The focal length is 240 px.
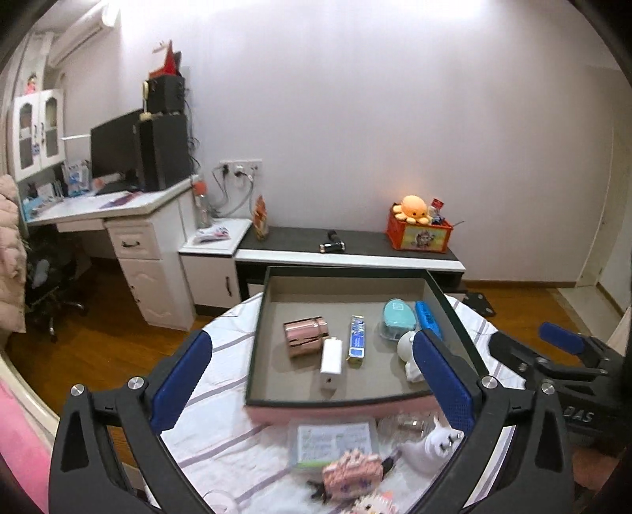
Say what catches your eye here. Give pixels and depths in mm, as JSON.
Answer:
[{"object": "rose-gold cylinder", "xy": [304, 336], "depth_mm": 290}, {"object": "blue bar", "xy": [427, 318], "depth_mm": 354}, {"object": "blue tube box", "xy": [358, 338], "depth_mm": 319}, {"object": "white ghost toy", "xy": [433, 445], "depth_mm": 162}, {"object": "striped white cloth", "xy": [221, 415], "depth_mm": 227}, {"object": "orange crate", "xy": [419, 233], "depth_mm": 1185}]

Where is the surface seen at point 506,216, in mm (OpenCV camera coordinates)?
(1408, -312, 1305)

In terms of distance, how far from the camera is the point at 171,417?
0.063m

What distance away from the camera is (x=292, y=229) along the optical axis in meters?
1.388

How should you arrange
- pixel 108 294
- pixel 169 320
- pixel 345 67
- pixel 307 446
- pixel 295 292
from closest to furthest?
pixel 307 446, pixel 295 292, pixel 345 67, pixel 169 320, pixel 108 294

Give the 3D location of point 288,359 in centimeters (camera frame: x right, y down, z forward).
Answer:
(-2.8, 13.1, 30.5)

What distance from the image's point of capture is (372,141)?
45.71 inches

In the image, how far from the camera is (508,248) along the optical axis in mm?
1431

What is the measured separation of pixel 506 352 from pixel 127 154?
162.5 cm

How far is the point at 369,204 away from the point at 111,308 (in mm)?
1836

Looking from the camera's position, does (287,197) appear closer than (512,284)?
Yes

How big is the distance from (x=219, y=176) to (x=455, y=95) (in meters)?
1.451

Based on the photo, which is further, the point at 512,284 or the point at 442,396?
the point at 512,284

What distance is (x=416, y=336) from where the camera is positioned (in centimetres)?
10.5

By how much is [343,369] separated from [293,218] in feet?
3.883

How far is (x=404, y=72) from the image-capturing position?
0.931m

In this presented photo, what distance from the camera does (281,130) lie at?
1.147m

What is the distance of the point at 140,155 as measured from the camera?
87.2 centimetres
